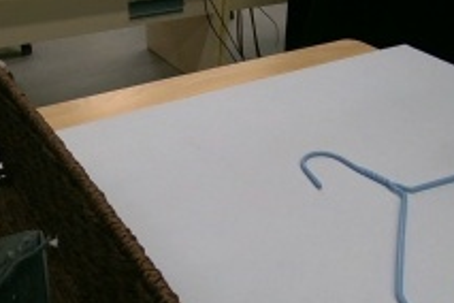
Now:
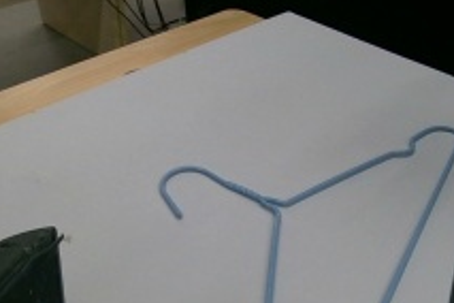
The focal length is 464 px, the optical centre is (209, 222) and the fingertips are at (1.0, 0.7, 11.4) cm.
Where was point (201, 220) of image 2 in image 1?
[338, 193]
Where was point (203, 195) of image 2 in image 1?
[338, 174]
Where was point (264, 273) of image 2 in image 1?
[395, 238]
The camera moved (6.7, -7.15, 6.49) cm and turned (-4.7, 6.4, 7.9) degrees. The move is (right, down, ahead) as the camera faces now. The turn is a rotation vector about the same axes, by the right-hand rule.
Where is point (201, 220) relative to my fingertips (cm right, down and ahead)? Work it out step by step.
Same point in image 1: (338, 193)
Lens distortion: small
Corrected for the turn = (338, 193) rotated by (4.7, -6.4, -7.9) degrees = (277, 142)
Parallax in y = 142 - 220 = -78 px
Pixels from centre = 142 - 222 = -80 px
Depth = (focal length * move down - pixels from centre * move ahead) / parallax = (464 * (-7.15) - (-80) * 6.49) / (-78) = (-3317.6 - (-519.2)) / (-78) = -2798.4 / (-78) = 35.9 cm
Right of the camera = (x - centre x) * depth / focal length = (201 - 209) * 35.9 / 464 = -0.6 cm
Down from the camera = (y - centre y) * depth / focal length = (220 - 222) * 35.9 / 464 = -0.2 cm
Offset = (right, down, depth) - fingertips = (-0.6, -0.2, 35.9) - (1.0, 0.7, 11.4) = (-1.6, -0.9, 24.5) cm
Between the fingers? no
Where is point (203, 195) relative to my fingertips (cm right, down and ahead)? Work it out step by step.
Same point in image 1: (338, 174)
Lens distortion: small
Corrected for the turn = (338, 174) rotated by (4.7, -6.4, -7.9) degrees = (275, 123)
Parallax in x = 275 - 203 = 72 px
Pixels from centre = 275 - 209 = 66 px
Depth = (focal length * move right - pixels from centre * move ahead) / parallax = (464 * 6.7 - 66 * 6.49) / 72 = (3108.8 - 428.34) / 72 = 2680.46 / 72 = 37.2 cm
Right of the camera = (x - centre x) * depth / focal length = (203 - 209) * 37.2 / 464 = -0.5 cm
Down from the camera = (y - centre y) * depth / focal length = (195 - 222) * 37.2 / 464 = -2.2 cm
Offset = (right, down, depth) - fingertips = (-0.5, -2.2, 37.2) - (1.0, 0.7, 11.4) = (-1.5, -2.9, 25.8) cm
Between the fingers? no
